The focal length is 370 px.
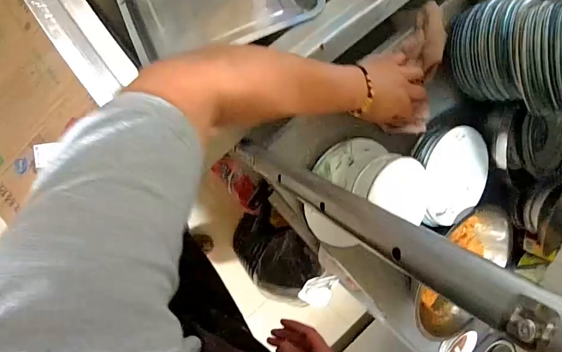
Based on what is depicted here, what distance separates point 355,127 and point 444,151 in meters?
0.143

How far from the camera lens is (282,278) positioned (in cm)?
108.4

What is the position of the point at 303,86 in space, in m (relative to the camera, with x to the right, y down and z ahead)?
(0.020, -0.082, 0.332)

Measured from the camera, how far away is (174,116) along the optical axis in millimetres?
227

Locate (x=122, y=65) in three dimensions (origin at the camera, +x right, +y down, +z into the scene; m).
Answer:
(-0.208, -0.138, 0.429)

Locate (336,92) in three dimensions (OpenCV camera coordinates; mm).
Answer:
(57, -86, 373)

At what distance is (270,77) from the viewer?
0.985ft

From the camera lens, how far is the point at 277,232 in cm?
112.5

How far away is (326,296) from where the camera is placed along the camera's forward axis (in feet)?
3.394

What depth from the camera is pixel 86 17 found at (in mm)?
395

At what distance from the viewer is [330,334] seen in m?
1.787

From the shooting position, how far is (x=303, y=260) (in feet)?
3.484

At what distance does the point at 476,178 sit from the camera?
54.7cm
